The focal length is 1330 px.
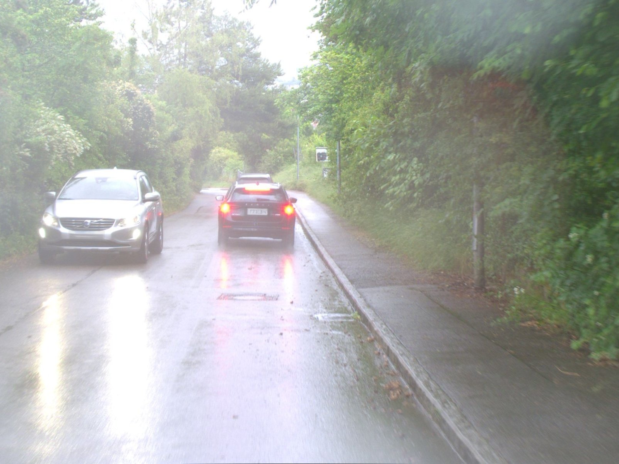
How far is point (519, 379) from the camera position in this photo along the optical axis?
981cm

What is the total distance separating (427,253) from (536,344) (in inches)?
431

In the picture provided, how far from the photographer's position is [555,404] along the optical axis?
8653 mm

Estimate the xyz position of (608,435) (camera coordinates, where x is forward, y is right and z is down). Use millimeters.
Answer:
(7469, 1678, 1135)

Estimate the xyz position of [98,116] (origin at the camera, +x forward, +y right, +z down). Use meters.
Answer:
(31.22, -4.97, -2.70)

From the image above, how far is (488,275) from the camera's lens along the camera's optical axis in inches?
659

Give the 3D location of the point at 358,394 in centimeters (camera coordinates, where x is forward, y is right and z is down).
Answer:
(988, 37, 120)

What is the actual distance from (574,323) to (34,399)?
528 cm

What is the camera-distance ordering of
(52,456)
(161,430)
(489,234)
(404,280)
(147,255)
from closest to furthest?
(52,456) → (161,430) → (489,234) → (404,280) → (147,255)

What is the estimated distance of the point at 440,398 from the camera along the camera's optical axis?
8.91 metres

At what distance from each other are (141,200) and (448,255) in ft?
23.2

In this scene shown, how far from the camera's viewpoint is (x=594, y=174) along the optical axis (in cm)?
1109

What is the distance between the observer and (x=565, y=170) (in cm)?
1165

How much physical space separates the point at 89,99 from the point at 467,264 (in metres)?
13.9

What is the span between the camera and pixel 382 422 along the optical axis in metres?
8.79

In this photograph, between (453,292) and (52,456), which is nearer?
(52,456)

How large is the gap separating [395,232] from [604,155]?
52.2 feet

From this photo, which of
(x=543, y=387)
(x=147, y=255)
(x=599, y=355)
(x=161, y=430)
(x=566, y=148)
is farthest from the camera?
(x=147, y=255)

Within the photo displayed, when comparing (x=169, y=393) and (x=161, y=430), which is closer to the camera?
(x=161, y=430)

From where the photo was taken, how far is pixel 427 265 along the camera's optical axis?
71.4 feet

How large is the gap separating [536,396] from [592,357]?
2.02 m

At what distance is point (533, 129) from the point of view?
13.5m
